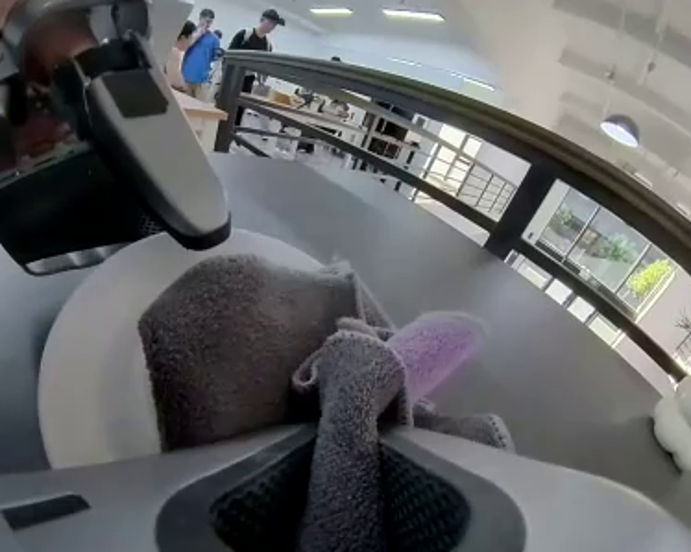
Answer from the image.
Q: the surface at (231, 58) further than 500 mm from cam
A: yep
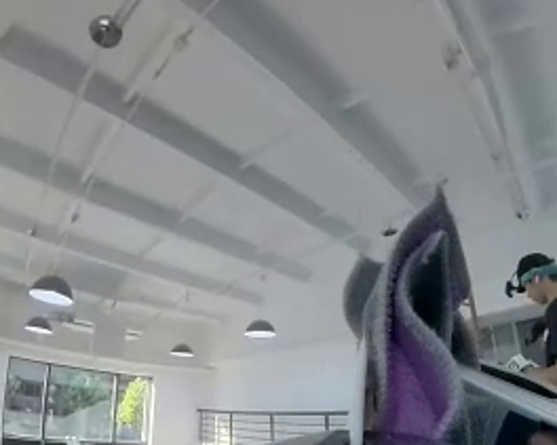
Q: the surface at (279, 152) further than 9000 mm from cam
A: nope
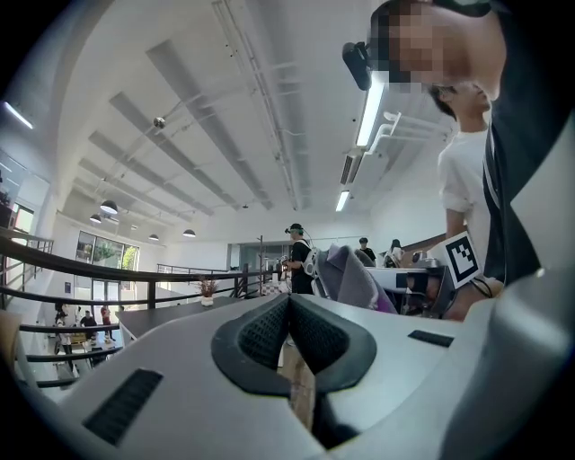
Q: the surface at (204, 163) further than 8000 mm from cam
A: nope
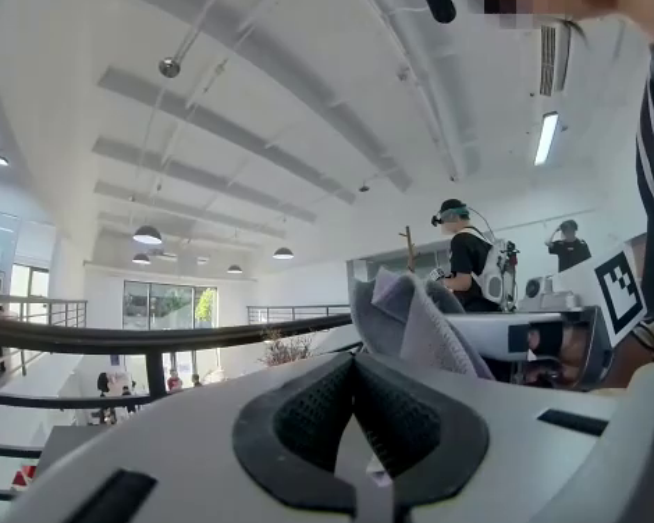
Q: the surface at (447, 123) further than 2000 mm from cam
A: yep
